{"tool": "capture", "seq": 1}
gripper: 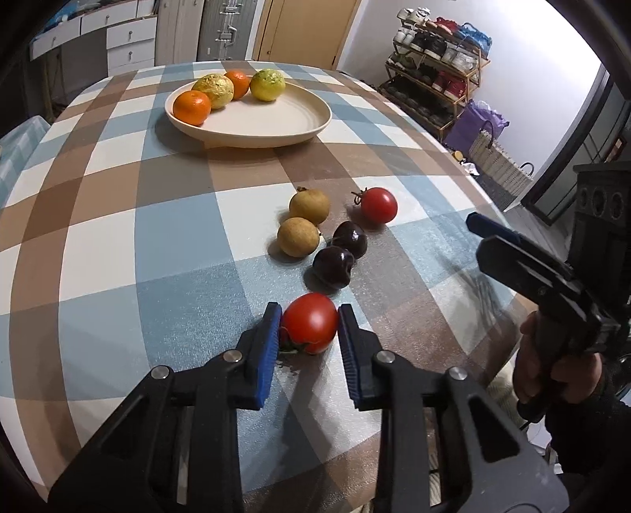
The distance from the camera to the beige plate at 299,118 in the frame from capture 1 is 28.0 centimeters.
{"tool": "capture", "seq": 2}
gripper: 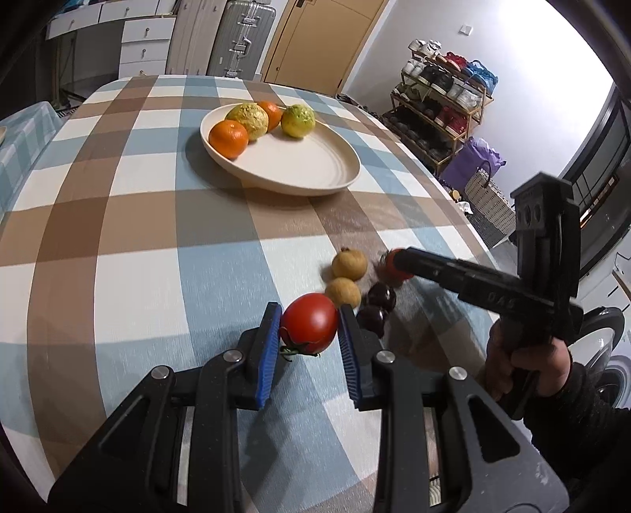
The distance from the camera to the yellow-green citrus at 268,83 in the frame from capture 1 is 25.9 centimeters.
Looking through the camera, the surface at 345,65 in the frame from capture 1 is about 211.8 centimeters away.
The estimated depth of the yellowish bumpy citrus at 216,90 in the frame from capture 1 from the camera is 21.8 centimeters.
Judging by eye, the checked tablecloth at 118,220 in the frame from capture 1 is 13.7 centimeters from the camera.
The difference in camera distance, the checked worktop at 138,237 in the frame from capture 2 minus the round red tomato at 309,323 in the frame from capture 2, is 3.9 centimeters.
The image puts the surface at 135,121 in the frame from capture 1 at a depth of 21.2 centimeters.
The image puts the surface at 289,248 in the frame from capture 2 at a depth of 19.8 centimeters.
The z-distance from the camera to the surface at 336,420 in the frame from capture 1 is 10.6 centimeters.
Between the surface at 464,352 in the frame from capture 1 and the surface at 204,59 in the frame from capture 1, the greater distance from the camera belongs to the surface at 204,59 in the frame from capture 1.
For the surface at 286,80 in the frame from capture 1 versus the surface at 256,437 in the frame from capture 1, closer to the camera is the surface at 256,437 in the frame from capture 1.
